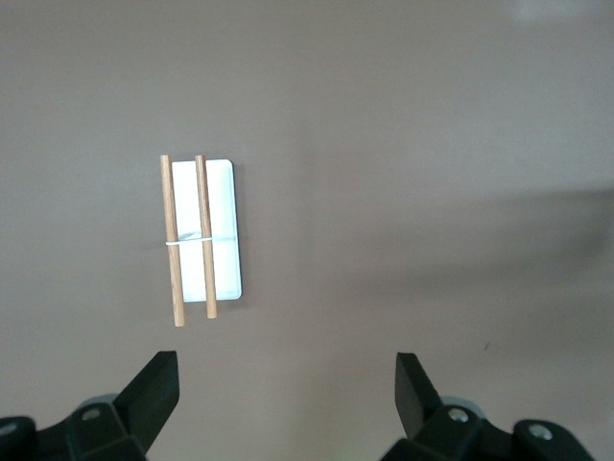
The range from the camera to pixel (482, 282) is 675 mm.
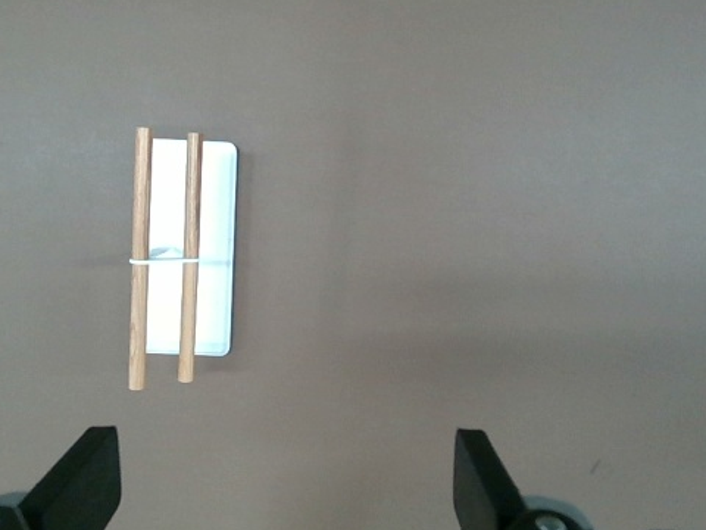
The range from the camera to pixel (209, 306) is 639 mm.
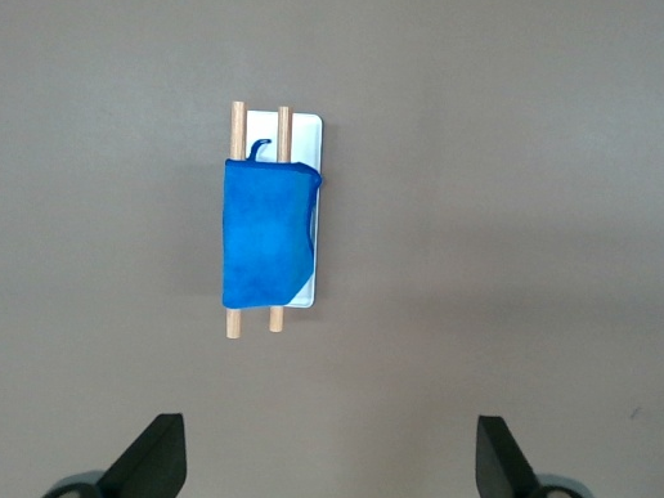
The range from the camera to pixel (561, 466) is 663 mm.
